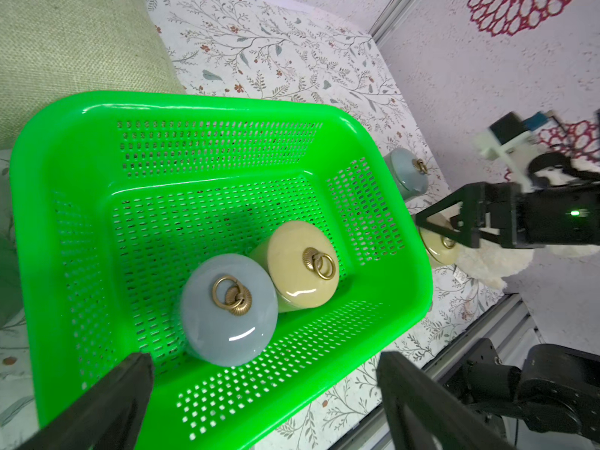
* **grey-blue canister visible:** True.
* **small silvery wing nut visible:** False.
